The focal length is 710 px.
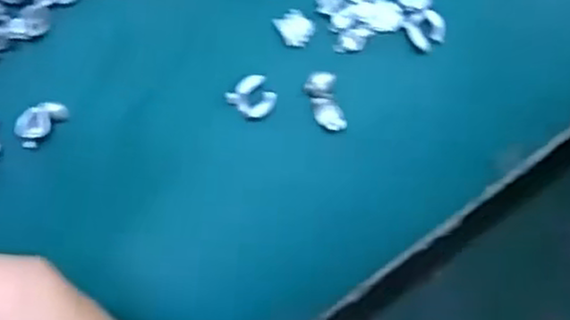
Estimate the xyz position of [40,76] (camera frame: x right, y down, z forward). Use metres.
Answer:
(-0.096, -0.033, 0.281)

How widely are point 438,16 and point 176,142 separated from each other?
0.119m

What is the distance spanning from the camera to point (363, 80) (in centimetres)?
28.9

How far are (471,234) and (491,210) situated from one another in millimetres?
47

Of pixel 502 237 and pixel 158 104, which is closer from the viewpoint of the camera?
pixel 158 104

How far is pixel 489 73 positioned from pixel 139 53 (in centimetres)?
14.4

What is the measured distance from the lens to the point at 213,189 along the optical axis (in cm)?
28.6

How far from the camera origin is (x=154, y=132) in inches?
11.15

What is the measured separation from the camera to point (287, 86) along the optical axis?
0.940 feet

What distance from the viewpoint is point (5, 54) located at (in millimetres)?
280

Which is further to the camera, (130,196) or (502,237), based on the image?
(502,237)

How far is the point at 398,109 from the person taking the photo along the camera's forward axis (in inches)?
11.41

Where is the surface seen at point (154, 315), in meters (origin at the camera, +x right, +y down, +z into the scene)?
(-0.051, 0.060, 0.278)

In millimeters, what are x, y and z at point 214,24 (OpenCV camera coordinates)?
(-29, -55, 287)

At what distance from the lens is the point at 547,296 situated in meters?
1.012

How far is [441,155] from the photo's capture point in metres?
0.288

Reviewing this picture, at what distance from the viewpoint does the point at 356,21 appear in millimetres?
289

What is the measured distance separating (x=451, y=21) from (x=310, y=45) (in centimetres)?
6.0

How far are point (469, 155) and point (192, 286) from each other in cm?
12.4

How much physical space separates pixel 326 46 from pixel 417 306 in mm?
802
